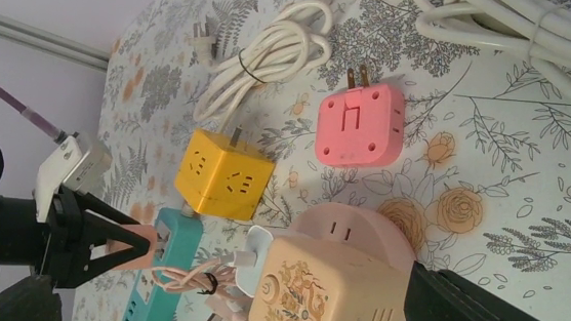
Q1. If this photo were printed on thin paper and viewed through the back against a light, would the yellow cube adapter appear to the right or left of the plug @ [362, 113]?
A1. right

Q2. Would a sideways shift to the camera's right take the gripper away from or toward the plug?
A2. toward

